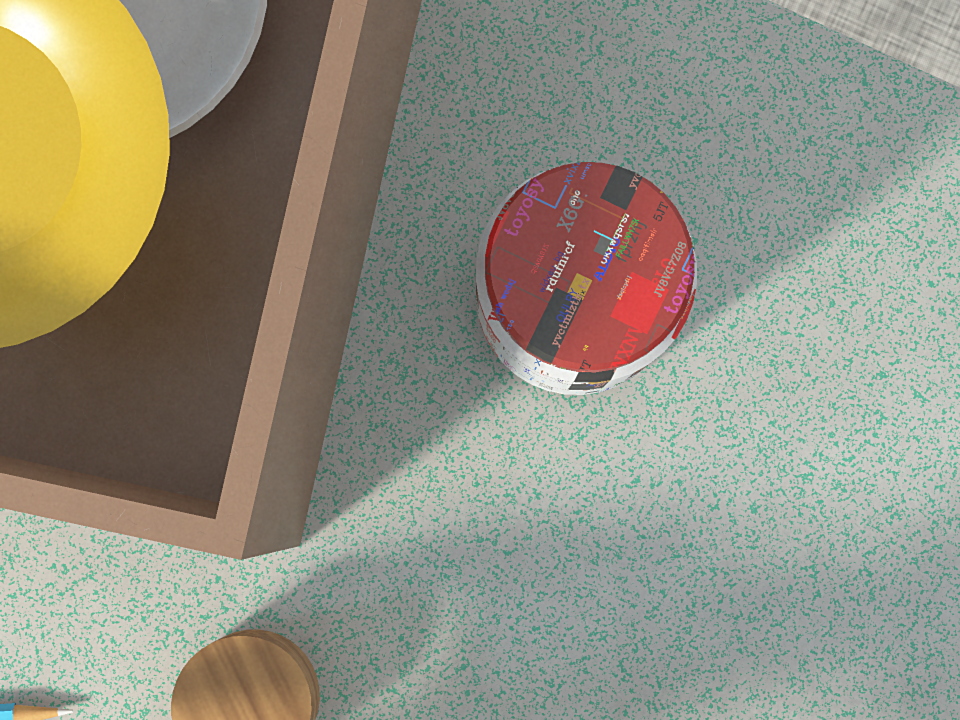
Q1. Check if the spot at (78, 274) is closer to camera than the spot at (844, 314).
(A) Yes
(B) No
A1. A

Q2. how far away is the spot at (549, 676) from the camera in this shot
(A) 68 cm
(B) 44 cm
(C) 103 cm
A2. A

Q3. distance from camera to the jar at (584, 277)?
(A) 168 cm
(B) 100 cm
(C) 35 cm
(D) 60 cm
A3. D

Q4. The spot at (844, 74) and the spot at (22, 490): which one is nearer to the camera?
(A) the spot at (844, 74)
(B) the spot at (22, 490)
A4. B

